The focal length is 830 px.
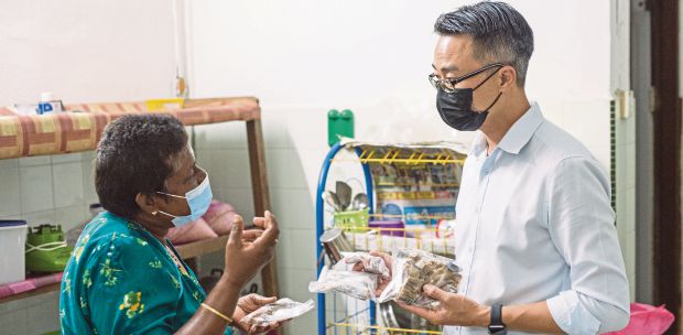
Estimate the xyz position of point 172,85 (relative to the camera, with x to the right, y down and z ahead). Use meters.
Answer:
(-0.79, -0.38, 3.88)

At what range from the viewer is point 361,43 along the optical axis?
3525 millimetres

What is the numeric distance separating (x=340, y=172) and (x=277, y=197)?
0.35 meters

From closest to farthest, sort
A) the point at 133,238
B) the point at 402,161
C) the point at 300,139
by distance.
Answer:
1. the point at 133,238
2. the point at 402,161
3. the point at 300,139

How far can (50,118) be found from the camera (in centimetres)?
271

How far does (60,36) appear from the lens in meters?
3.31

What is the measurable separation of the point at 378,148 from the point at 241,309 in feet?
4.11

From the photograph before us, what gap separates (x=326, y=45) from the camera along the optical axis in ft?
11.8

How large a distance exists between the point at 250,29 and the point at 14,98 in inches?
43.4

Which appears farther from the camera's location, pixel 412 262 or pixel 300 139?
pixel 300 139

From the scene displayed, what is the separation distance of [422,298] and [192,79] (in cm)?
233

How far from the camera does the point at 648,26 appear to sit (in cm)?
362

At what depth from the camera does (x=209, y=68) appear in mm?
3879

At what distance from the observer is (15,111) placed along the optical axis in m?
3.00

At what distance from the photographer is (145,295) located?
5.26ft

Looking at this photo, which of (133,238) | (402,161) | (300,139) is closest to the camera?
(133,238)

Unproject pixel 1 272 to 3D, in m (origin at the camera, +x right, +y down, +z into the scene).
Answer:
(-1.06, 0.33, 2.59)

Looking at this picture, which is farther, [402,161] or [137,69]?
[137,69]

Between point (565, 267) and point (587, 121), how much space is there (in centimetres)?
140

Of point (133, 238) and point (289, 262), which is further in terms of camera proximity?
point (289, 262)

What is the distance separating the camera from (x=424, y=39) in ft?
11.1

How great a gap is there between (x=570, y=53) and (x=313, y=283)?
1.57 m

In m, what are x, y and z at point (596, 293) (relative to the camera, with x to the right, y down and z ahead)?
(0.53, 0.26, 1.72)
